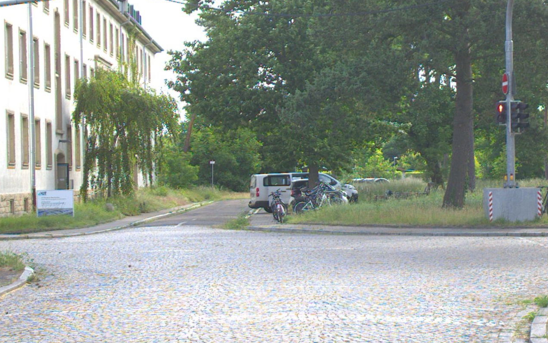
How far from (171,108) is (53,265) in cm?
4469

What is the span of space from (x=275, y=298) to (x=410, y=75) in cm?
2675

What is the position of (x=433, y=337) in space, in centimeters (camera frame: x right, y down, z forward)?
(155, 160, 1427)

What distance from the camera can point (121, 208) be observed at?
60.7m

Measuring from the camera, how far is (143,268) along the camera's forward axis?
980 inches

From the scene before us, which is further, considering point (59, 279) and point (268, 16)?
point (268, 16)

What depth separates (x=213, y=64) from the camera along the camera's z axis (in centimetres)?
6109

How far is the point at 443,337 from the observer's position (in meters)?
14.3

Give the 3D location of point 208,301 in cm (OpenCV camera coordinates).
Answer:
(-82, 161, 1824)

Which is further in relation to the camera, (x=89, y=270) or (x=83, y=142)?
(x=83, y=142)

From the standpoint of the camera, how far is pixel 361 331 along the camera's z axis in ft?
48.4

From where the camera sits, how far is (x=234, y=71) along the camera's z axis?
6105 centimetres

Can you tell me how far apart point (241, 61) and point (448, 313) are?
1802 inches

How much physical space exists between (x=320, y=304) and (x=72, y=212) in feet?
116

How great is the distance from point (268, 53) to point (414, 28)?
10400 millimetres

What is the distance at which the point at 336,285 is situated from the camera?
67.1 feet

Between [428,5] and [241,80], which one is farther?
[241,80]

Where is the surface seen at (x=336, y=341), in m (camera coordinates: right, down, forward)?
(0.59, 1.58, 13.76)

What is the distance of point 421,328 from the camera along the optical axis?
15.1 m

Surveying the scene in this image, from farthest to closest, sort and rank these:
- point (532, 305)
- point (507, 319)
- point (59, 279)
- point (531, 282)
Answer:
point (59, 279), point (531, 282), point (532, 305), point (507, 319)

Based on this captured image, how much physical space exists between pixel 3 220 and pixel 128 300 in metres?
32.2

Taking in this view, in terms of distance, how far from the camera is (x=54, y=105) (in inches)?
2542

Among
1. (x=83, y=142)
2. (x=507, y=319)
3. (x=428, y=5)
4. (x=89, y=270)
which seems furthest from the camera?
(x=83, y=142)
